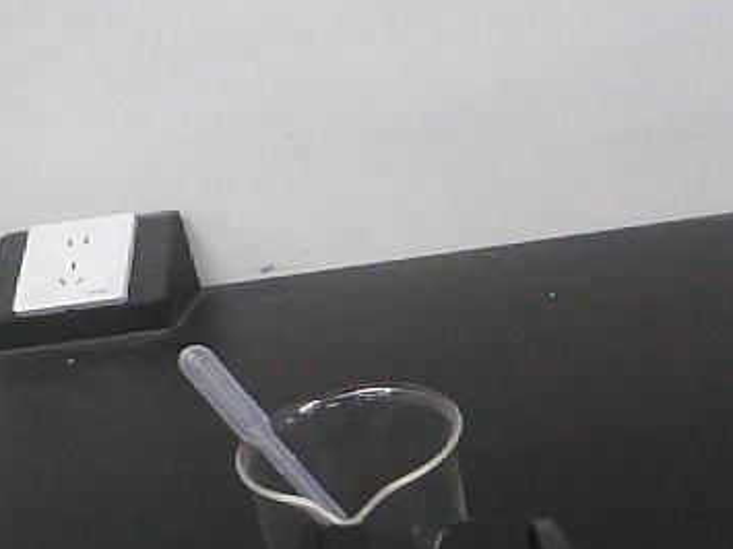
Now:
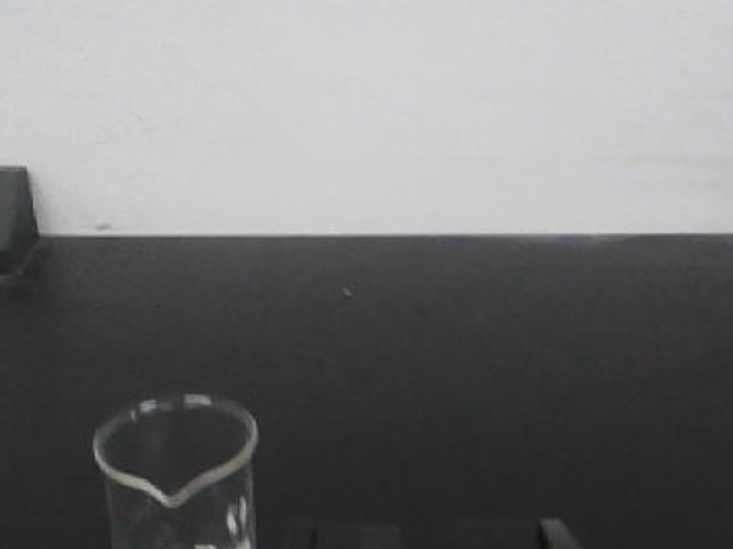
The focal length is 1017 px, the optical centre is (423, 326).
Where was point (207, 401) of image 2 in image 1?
[387, 393]
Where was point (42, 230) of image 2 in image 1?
[203, 280]
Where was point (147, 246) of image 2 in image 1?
[315, 282]
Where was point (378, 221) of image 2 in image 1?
[574, 219]
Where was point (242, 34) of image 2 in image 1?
[393, 21]
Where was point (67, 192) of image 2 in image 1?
[225, 236]
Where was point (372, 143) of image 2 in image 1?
[556, 125]
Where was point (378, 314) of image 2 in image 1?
[592, 312]
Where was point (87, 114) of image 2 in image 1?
[236, 143]
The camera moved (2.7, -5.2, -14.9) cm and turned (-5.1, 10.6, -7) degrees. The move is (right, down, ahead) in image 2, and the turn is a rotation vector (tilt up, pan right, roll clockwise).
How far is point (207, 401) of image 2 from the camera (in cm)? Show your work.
In image 1: (387, 393)
Lens distortion: small
With the camera's turn undone = (387, 393) rotated by (5.1, -10.6, 7) degrees = (193, 286)
Parallax in y = 286 - 401 = -115 px
Pixels from centre = 286 - 326 = -40 px
Depth = (focal length · move down - pixels from centre · move ahead) / parallax = (1017 · (-5.2) - (-40) · (-14.9)) / (-115) = (-5288.4 - 596) / (-115) = -5884.4 / (-115) = 51.2 cm
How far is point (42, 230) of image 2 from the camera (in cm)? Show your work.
In image 1: (203, 280)
Lens distortion: small
With the camera's turn undone = (203, 280) rotated by (5.1, -10.6, 7) degrees = (6, 143)
Parallax in y = 143 - 230 = -87 px
Pixels from centre = 143 - 326 = -183 px
Depth = (focal length · move down - pixels from centre · move ahead) / parallax = (1017 · (-5.2) - (-183) · (-14.9)) / (-87) = (-5288.4 - 2726.7) / (-87) = -8015.1 / (-87) = 92.1 cm
